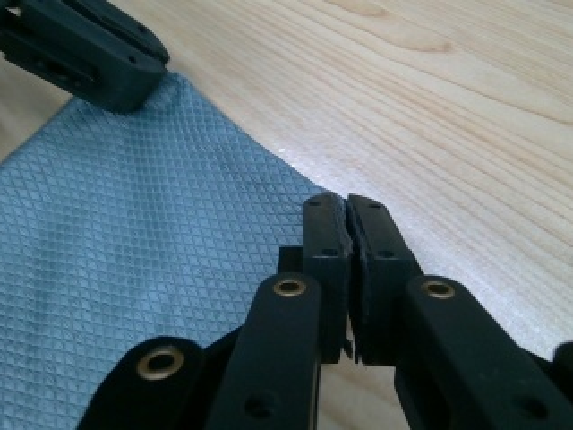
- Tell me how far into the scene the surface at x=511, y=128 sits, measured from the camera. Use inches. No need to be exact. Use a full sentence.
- The distance from the camera to the surface at x=511, y=128 is 5 inches.
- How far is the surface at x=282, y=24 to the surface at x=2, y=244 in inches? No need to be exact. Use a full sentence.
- In the real scene, the surface at x=282, y=24 and the surface at x=2, y=244 are separated by 5 inches, point to point.
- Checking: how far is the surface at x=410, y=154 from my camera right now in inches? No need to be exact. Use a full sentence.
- The surface at x=410, y=154 has a depth from the camera of 5 inches.
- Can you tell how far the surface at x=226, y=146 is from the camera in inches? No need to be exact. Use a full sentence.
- In camera coordinates, the surface at x=226, y=146 has a depth of 5 inches.
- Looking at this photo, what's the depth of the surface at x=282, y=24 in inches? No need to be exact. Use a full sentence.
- The surface at x=282, y=24 appears at a camera distance of 7 inches.
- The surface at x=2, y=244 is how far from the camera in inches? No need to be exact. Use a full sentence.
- From the viewpoint of this photo, the surface at x=2, y=244 is 5 inches away.
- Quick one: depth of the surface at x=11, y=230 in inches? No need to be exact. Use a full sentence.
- The picture puts the surface at x=11, y=230 at a depth of 5 inches.
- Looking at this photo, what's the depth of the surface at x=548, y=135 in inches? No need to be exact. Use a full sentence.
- From the lens, the surface at x=548, y=135 is about 5 inches away.
